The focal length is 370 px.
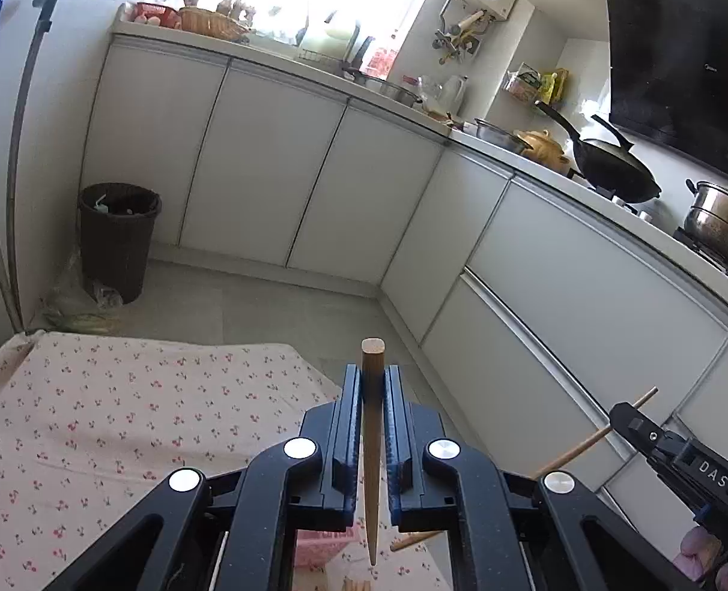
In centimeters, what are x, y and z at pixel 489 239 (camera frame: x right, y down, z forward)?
(36.3, -16.3, 102.7)

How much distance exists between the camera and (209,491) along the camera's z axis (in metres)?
0.07

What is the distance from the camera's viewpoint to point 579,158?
971 millimetres

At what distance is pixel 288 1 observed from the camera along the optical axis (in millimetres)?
1260

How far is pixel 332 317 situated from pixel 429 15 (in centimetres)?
150.2

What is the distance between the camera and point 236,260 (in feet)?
4.20

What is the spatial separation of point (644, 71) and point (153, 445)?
168.1 cm

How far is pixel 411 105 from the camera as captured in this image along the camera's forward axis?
1.32 metres

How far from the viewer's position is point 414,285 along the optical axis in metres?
1.33

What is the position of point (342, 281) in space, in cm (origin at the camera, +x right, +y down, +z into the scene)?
(-8.5, -5.5, 148.7)

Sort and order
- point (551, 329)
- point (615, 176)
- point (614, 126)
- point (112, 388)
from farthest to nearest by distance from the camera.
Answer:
1. point (614, 126)
2. point (615, 176)
3. point (551, 329)
4. point (112, 388)

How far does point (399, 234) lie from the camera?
1.43m

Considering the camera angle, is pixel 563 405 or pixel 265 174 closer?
pixel 563 405

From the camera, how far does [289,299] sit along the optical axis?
1361mm

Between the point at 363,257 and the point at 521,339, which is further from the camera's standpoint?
the point at 363,257

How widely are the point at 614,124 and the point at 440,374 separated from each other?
119.1cm

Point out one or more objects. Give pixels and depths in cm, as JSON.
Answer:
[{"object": "wooden chopstick", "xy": [373, 453], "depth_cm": 12.4}, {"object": "cherry-print worktop", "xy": [93, 428], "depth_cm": 37.1}, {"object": "pink basket", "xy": [324, 545], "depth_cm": 31.4}]

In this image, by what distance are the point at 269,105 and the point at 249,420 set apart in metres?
0.92
